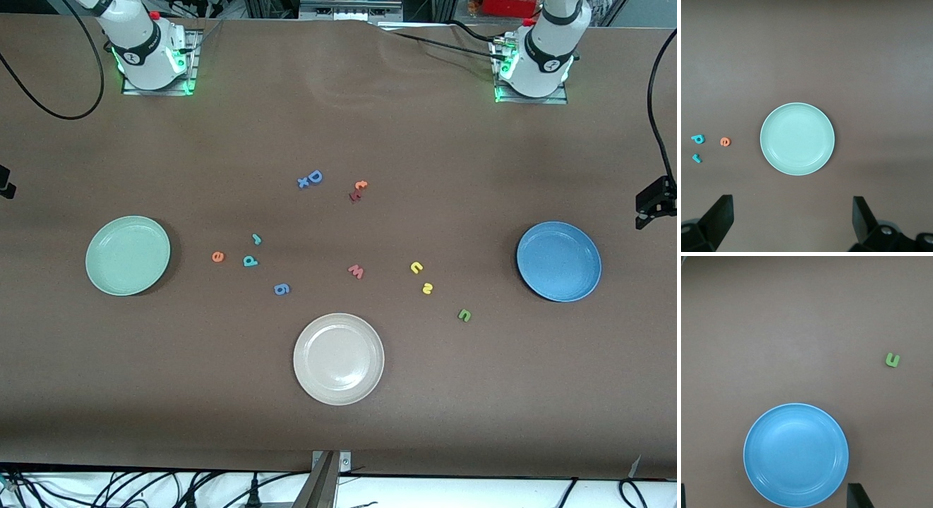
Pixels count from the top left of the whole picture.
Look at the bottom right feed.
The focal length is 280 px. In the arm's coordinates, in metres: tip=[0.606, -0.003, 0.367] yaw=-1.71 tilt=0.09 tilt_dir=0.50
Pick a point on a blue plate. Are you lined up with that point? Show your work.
Blue plate: at (796, 455)
Where the gripper would land: (789, 414)
Error right in the image ~ 0.012 m
Error up in the image ~ -0.081 m
Image right, in the arm's axes = (cos(yaw), sin(yaw)) = (cos(-1.71), sin(-1.71)) = (-0.139, -0.990)
Image up, in the arm's axes = (-sin(yaw), cos(yaw)) = (0.990, -0.139)
Move = error right * image right + error up * image up = 0.012 * (-0.139, -0.990) + (-0.081) * (0.990, -0.139) = (-0.082, -0.001) m
Target = tip + move = (0.606, -0.003) + (-0.082, -0.001) = (0.524, -0.004) m
Length of the move = sqrt((-0.082)**2 + (-0.001)**2) = 0.082 m
Lined up (within 0.02 m)? 0.082 >= 0.02, so no
